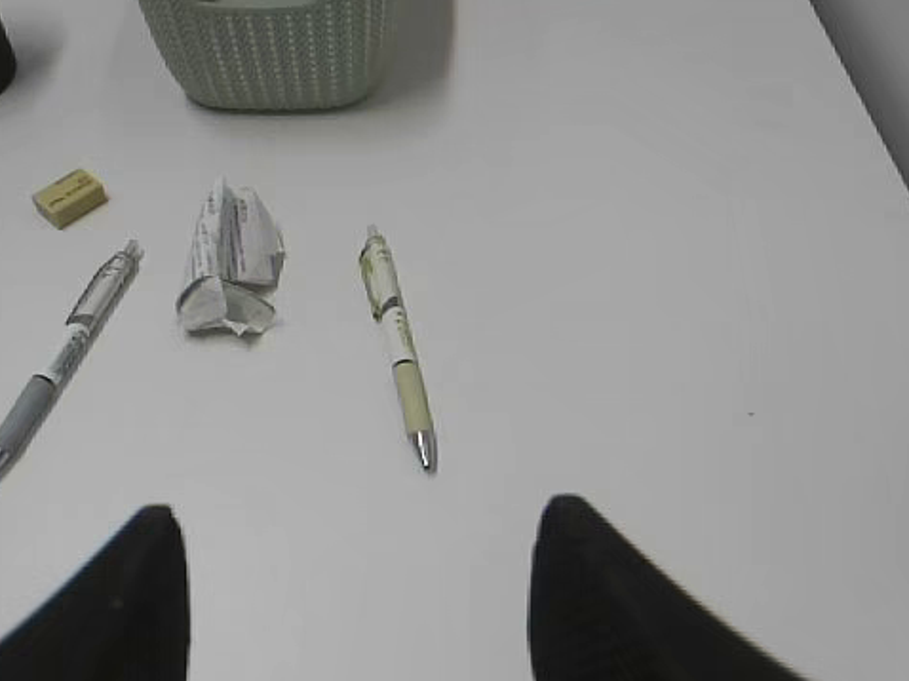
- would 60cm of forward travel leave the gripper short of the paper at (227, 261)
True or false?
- false
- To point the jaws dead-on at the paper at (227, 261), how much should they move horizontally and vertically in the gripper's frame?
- 5.7cm left, 5.8cm down
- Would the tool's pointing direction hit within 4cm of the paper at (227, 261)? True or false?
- false
